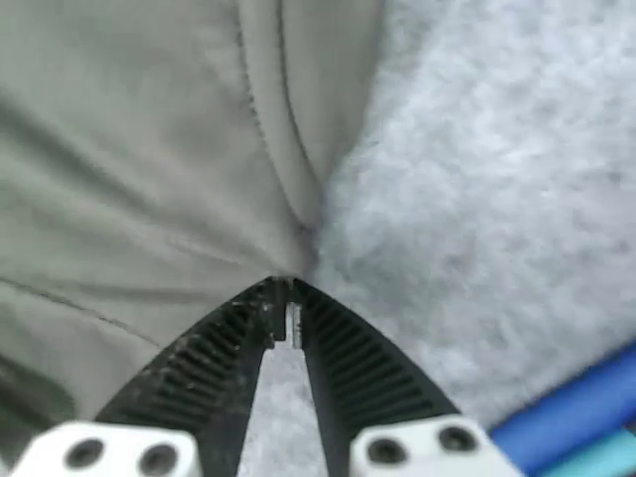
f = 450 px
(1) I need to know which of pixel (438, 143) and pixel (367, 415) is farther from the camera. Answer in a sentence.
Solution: Pixel (438, 143) lies farther out.
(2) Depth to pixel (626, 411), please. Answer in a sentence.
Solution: Pixel (626, 411) sits about 13.2 cm away.
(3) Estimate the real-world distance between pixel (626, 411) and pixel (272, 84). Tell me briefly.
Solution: Close to 13.7 cm.
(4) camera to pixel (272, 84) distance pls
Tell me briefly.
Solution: About 10.4 cm from the camera.
